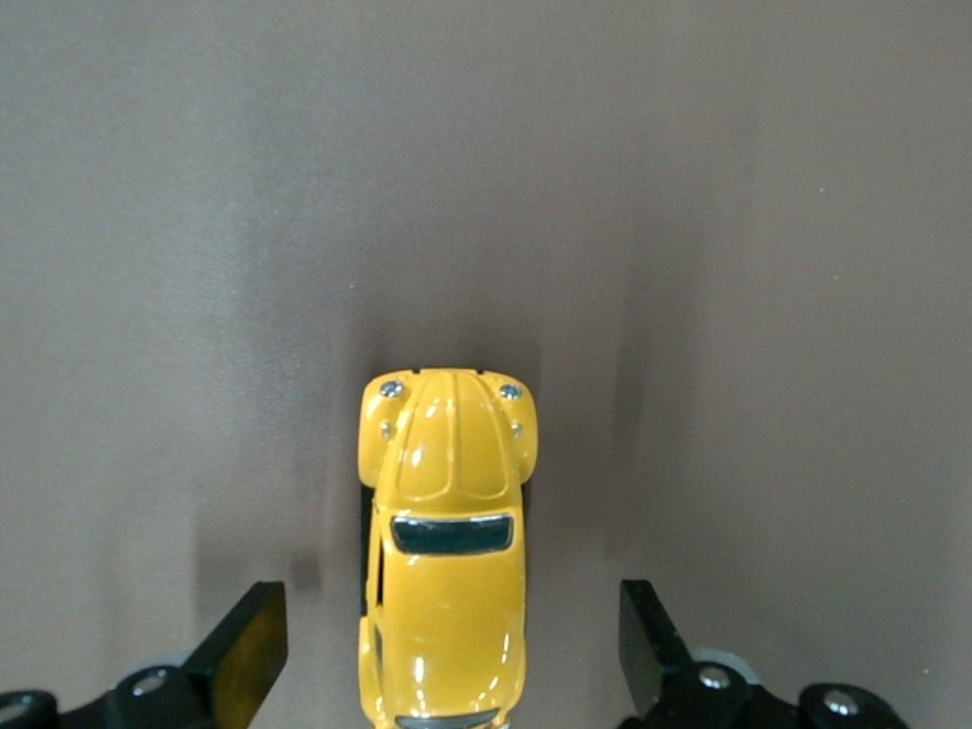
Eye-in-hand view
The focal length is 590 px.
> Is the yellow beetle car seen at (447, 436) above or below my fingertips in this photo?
above
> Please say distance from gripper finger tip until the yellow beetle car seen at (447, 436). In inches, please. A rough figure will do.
about 2 inches
